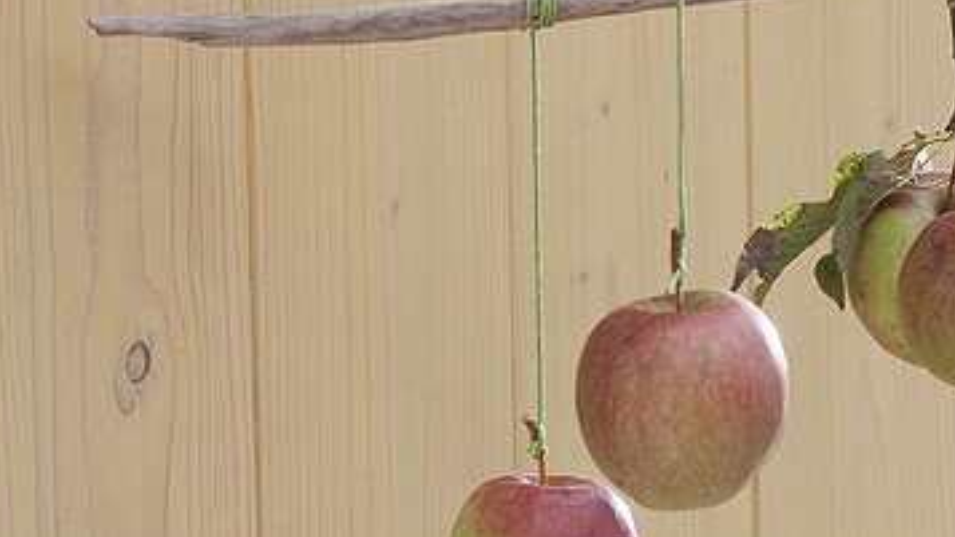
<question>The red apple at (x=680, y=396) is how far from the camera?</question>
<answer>1.5 meters</answer>
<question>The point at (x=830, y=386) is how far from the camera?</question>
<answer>2.0 meters</answer>
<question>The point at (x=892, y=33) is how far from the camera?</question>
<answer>2.0 meters</answer>
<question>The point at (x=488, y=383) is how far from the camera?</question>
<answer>1.8 meters</answer>
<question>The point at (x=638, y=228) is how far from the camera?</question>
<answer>1.9 meters</answer>
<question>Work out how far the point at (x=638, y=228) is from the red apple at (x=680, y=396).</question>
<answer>0.4 meters</answer>
